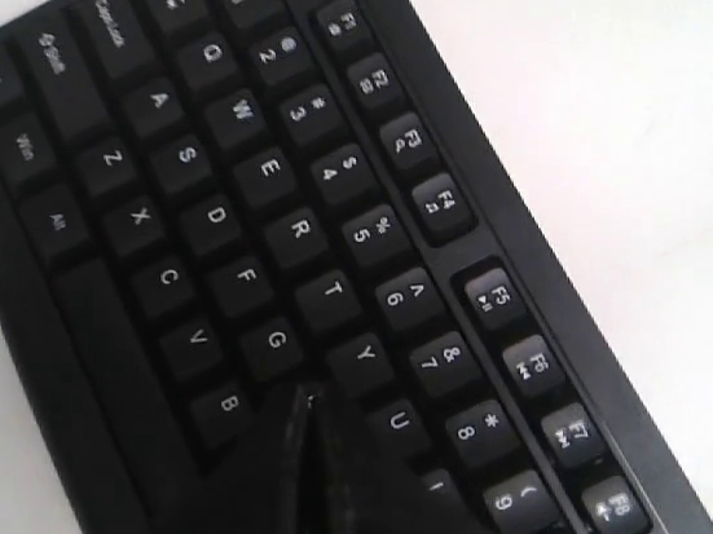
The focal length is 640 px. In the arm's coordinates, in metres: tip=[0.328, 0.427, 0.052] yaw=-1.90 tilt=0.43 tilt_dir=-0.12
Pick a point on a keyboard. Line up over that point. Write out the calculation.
Keyboard: pixel (227, 199)
Where the gripper would land: (318, 427)
Gap right in the picture ≈ -0.026 m
Gap up in the picture ≈ 0.060 m
Picture right, in the arm's axes = (cos(yaw), sin(yaw)) = (cos(-1.90), sin(-1.90)) = (-0.323, -0.946)
Picture up, in the arm's axes = (-sin(yaw), cos(yaw)) = (0.946, -0.323)
Move = gap right * picture right + gap up * picture up = -0.026 * (-0.323, -0.946) + 0.060 * (0.946, -0.323) = (0.065, 0.005) m
Target = tip + move = (0.328, 0.427) + (0.065, 0.005) = (0.393, 0.432) m
Length of the move = sqrt(0.065^2 + 0.005^2) = 0.065 m
Lined up before moving (within 0.02 m)? 0.065 >= 0.02, so no
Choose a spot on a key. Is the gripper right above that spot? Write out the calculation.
Key: pixel (54, 58)
Where the gripper would land: (318, 427)
Gap right in the picture ≈ -0.077 m
Gap up in the picture ≈ 0.102 m
Picture right, in the arm's axes = (cos(yaw), sin(yaw)) = (cos(-1.90), sin(-1.90)) = (-0.323, -0.946)
Picture up, in the arm's axes = (-sin(yaw), cos(yaw)) = (0.946, -0.323)
Move = gap right * picture right + gap up * picture up = -0.077 * (-0.323, -0.946) + 0.102 * (0.946, -0.323) = (0.121, 0.040) m
Target = tip + move = (0.328, 0.427) + (0.121, 0.040) = (0.449, 0.467) m
Length of the move = sqrt(0.121^2 + 0.040^2) = 0.127 m
Lined up (within 0.02 m)? 0.127 >= 0.02, so no
